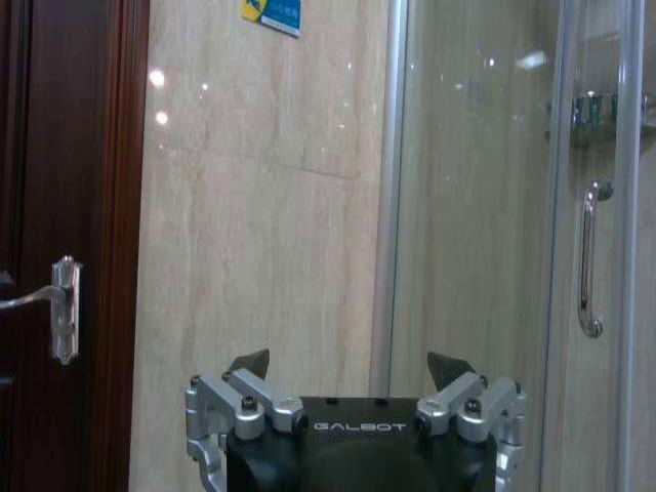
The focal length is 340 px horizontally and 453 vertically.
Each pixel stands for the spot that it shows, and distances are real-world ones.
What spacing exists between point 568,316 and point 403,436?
430 mm

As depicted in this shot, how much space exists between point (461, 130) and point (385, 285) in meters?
0.28

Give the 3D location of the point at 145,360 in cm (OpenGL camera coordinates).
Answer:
(-32.4, -14.5, -56.5)

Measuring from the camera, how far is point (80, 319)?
594 millimetres

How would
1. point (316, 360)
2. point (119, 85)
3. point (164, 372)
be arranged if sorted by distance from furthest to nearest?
point (316, 360) → point (164, 372) → point (119, 85)

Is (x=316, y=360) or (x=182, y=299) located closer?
(x=182, y=299)

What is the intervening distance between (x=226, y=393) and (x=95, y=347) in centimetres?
52.7

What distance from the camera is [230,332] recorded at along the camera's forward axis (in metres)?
0.63

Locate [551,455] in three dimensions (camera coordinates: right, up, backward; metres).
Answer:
(0.293, -0.210, -0.443)

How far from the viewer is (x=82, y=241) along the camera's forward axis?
59.2 centimetres

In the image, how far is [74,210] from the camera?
58.6cm

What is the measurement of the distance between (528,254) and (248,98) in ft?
1.71

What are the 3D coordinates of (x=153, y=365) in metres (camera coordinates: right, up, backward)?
(-0.313, -0.153, -0.571)

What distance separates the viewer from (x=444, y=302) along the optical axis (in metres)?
0.62

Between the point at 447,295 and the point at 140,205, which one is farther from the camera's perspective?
the point at 447,295

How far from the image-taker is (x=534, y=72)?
497 mm

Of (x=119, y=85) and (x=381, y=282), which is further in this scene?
(x=381, y=282)

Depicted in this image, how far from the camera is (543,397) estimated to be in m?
0.45

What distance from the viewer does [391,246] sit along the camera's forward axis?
2.435 feet

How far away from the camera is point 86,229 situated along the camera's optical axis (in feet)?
1.95

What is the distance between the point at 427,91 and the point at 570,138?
30.7cm

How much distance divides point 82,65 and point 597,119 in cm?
81.8

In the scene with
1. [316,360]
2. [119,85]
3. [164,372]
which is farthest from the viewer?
[316,360]
